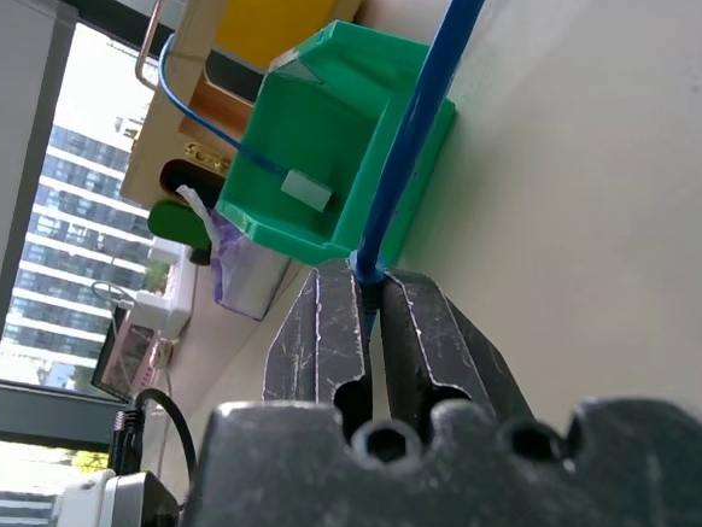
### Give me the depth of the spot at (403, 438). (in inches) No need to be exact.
Estimated at 2 inches.

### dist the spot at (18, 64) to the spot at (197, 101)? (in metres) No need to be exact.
Close to 0.65 metres.

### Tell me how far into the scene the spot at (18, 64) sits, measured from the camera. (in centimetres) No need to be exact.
80 centimetres from the camera.

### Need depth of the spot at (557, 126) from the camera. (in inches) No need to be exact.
The camera is 8 inches from the spot at (557, 126).

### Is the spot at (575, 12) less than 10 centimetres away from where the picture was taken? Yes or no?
no

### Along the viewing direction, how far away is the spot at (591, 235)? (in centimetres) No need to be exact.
Depth: 17 centimetres.

